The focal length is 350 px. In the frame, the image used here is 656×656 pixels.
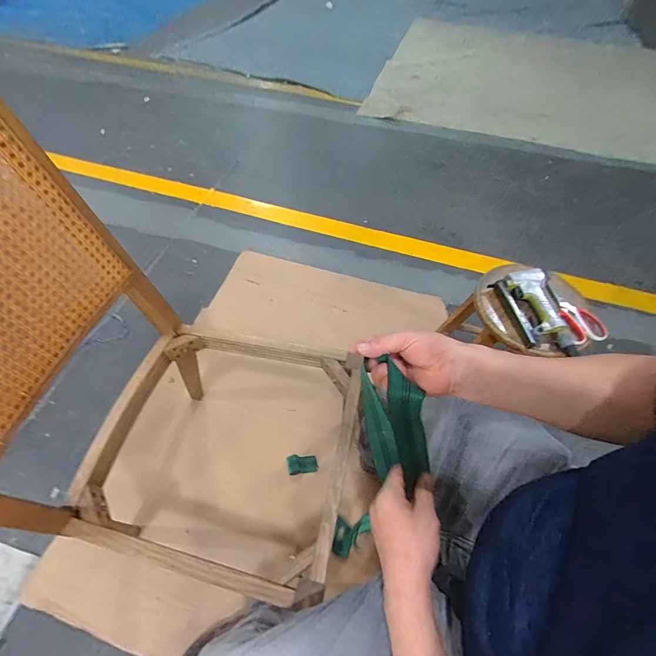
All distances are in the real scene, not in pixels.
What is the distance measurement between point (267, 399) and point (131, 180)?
1.388 metres

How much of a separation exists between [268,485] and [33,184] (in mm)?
877

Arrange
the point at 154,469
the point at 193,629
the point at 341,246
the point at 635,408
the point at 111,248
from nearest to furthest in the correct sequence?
1. the point at 635,408
2. the point at 111,248
3. the point at 193,629
4. the point at 154,469
5. the point at 341,246

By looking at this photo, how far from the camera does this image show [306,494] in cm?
98.7

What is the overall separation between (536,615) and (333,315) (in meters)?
1.123

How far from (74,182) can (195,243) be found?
691 mm

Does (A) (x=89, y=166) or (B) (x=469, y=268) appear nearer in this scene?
(B) (x=469, y=268)

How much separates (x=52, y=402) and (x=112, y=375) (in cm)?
18.7

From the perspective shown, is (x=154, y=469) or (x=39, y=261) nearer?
(x=39, y=261)

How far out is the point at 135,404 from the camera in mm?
704

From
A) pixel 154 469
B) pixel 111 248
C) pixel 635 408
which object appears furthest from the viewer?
pixel 154 469

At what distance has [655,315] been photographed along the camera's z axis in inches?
51.83

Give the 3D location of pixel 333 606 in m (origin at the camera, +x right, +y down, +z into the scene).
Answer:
(0.007, 0.365, 0.453)

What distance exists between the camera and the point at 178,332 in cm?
76.5

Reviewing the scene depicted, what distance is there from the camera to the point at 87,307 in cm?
57.3

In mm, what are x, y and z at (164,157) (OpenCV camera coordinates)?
(-885, -927, 1877)

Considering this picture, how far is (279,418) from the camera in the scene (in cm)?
110.5

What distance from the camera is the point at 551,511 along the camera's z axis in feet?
1.086

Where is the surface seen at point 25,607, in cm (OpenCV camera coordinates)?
(-72.3, 66.8, 82.7)

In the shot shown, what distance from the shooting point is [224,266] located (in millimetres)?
1536

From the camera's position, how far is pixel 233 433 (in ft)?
3.562

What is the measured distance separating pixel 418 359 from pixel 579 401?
0.179m

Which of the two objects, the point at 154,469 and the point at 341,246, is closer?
the point at 154,469
